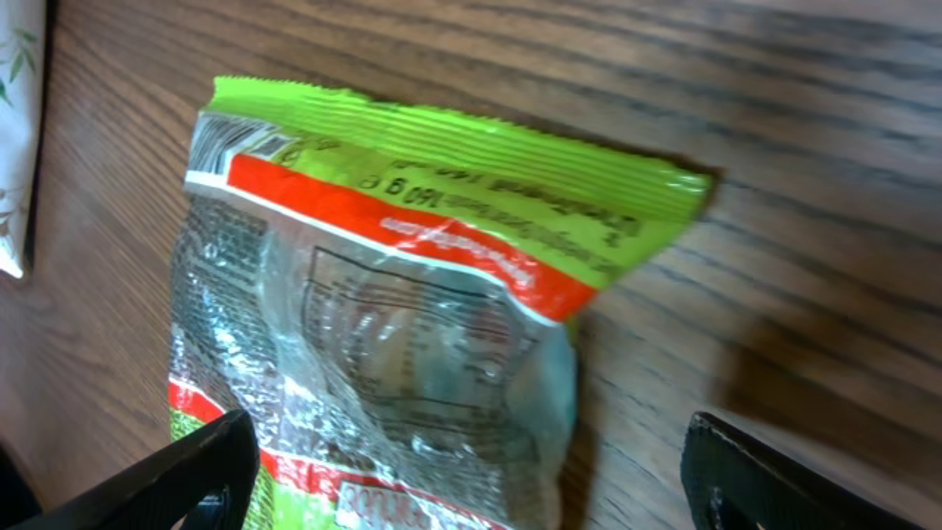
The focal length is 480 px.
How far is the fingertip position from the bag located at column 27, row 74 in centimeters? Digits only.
27.5
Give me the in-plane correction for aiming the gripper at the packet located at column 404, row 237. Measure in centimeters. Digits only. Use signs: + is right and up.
(-1.2, +3.7)
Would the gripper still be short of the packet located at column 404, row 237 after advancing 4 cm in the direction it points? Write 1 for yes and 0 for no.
0
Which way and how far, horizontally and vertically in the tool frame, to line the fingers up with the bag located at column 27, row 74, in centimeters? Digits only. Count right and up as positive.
(-20.9, +5.9)
